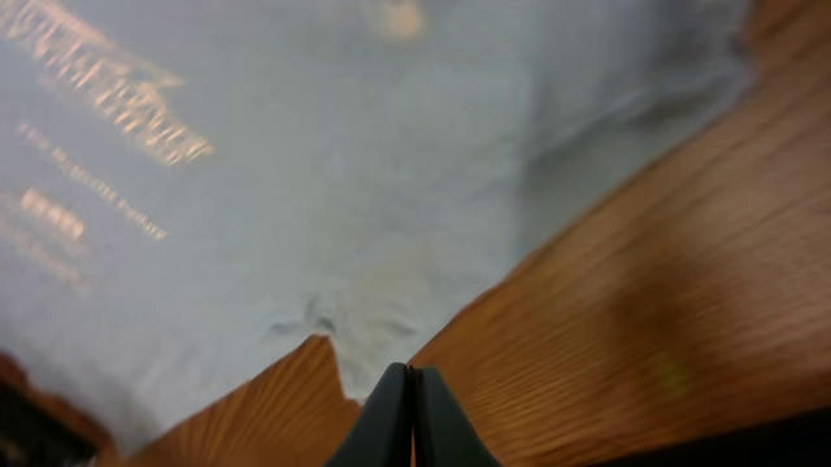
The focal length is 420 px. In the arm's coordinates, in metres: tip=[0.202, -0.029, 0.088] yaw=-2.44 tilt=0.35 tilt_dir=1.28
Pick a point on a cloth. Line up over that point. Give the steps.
Cloth: pixel (292, 164)
Where the gripper would land: (483, 187)
Offset right in the image ≈ -0.087 m
Offset up in the image ≈ -0.002 m
Image right, in the arm's axes = (cos(yaw), sin(yaw)) = (cos(-2.44), sin(-2.44)) = (-0.764, -0.645)
Image up, in the arm's axes = (-sin(yaw), cos(yaw)) = (0.645, -0.764)
Move = offset right * image right + offset up * image up = -0.087 * (-0.764, -0.645) + (-0.002) * (0.645, -0.764) = (0.065, 0.058) m
Target = tip + move = (0.202, -0.029) + (0.065, 0.058) = (0.267, 0.029) m
Length of the move = sqrt(0.065^2 + 0.058^2) = 0.087 m
Lined up before moving (within 0.02 m)? 0.087 >= 0.02, so no
